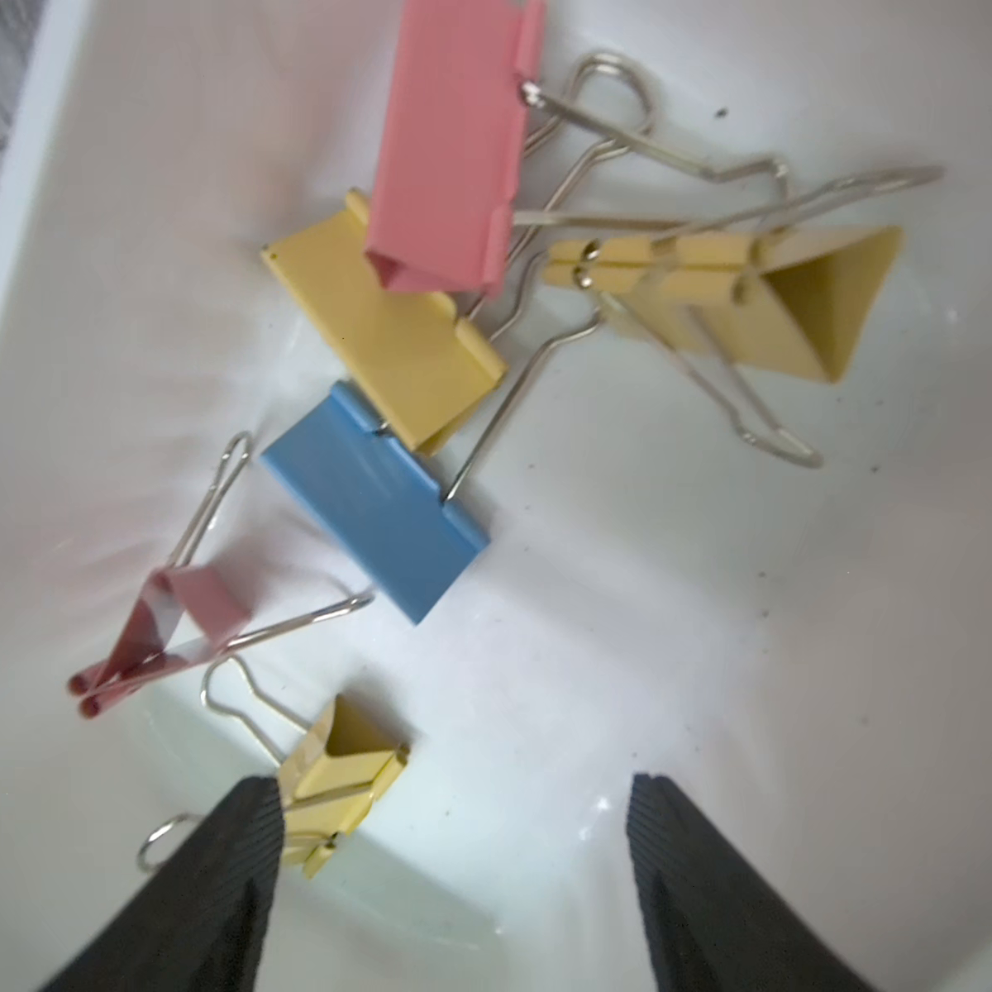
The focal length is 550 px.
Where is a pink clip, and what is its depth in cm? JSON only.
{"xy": [466, 43], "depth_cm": 9.7}
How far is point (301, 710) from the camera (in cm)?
15.9
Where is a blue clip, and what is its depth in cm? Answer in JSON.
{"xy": [339, 463], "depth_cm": 13.0}
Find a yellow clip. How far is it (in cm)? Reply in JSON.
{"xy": [422, 363], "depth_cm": 11.3}
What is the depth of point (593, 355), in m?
0.123
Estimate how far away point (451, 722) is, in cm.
15.1
